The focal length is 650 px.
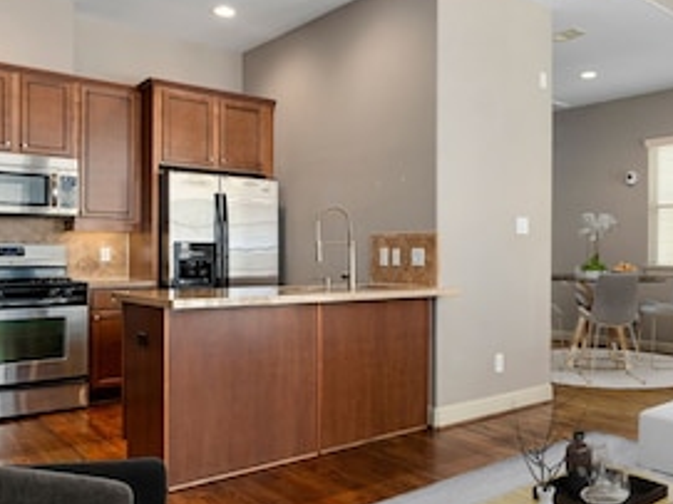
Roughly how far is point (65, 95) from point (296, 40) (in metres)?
1.81

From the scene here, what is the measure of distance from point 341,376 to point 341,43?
104 inches

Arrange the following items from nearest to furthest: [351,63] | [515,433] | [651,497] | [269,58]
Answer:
[651,497], [515,433], [351,63], [269,58]

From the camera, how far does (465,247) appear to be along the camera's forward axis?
4.30 m

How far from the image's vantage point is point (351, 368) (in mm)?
3868

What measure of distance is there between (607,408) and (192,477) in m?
2.85

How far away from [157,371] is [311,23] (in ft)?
10.8

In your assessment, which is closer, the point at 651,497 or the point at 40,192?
the point at 651,497

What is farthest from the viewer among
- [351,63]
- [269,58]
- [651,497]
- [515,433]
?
[269,58]

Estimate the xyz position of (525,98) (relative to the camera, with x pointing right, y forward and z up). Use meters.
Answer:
(1.40, 4.59, 1.12)

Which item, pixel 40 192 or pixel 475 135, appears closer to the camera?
pixel 475 135

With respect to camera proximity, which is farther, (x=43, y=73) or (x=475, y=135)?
(x=43, y=73)

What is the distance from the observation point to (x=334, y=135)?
5.19 meters

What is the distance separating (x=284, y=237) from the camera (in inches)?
233

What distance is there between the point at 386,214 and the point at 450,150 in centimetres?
69

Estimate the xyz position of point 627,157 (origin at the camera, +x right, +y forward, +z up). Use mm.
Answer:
(3462, 7246, 1115)

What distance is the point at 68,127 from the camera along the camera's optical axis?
210 inches

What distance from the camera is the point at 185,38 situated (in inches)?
242

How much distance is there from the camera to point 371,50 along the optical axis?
15.6ft

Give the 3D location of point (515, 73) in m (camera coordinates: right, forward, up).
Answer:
(1.31, 4.54, 1.28)

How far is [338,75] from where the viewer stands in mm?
5124

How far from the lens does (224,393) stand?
11.2 ft

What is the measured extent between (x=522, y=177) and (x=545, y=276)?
77cm
